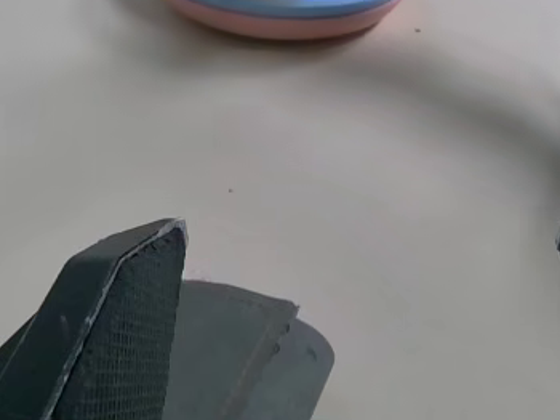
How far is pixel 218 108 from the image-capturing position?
348 millimetres

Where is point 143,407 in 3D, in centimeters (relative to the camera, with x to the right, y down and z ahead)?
(-1.7, 2.5, 8.1)

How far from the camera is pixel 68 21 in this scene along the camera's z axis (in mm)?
416

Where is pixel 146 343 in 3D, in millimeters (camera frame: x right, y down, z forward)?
(-17, 17, 84)

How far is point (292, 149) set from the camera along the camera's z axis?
12.75 inches

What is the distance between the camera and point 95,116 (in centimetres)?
33.6

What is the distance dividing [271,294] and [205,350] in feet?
0.202

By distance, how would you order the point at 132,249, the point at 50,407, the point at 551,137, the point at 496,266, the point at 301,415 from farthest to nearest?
the point at 551,137 → the point at 496,266 → the point at 301,415 → the point at 132,249 → the point at 50,407

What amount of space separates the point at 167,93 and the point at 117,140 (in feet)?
0.162

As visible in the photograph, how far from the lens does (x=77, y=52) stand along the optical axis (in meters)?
0.386

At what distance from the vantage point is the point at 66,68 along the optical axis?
1.216 ft

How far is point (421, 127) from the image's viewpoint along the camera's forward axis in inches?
13.60

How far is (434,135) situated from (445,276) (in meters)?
0.104

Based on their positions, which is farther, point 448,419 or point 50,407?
point 448,419

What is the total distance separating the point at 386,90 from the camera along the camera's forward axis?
1.224 ft

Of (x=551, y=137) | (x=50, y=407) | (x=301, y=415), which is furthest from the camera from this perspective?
(x=551, y=137)

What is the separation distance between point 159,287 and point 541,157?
288mm

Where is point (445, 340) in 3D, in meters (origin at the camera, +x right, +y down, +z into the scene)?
(0.063, 0.050, 0.239)

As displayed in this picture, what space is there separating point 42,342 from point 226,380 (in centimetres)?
12.4

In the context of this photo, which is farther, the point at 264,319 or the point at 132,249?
the point at 264,319

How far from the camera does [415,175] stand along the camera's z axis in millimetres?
313

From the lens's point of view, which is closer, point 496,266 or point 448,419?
point 448,419

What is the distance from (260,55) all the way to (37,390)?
35.3cm
